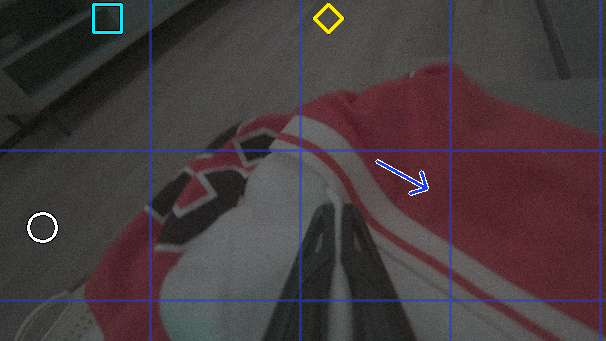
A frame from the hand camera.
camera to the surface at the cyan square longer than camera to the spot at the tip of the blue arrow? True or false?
True
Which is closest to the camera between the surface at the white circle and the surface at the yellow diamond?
surface at the white circle
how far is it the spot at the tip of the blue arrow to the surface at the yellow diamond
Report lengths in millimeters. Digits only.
1549
